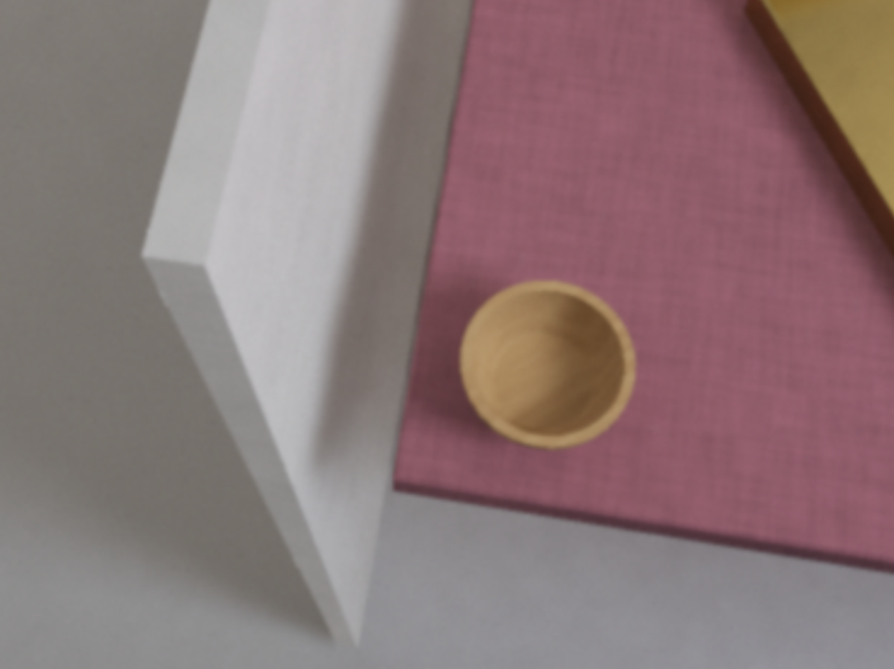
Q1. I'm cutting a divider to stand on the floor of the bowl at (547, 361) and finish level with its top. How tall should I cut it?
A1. approx. 1.2 inches

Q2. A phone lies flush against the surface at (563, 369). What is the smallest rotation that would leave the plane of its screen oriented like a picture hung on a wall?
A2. approx. 90 deg

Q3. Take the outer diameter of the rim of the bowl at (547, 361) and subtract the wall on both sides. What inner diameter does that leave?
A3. approx. 2.9 inches

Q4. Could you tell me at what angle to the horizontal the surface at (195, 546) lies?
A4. approx. 0 deg

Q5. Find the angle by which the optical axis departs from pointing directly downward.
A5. approx. 20 deg

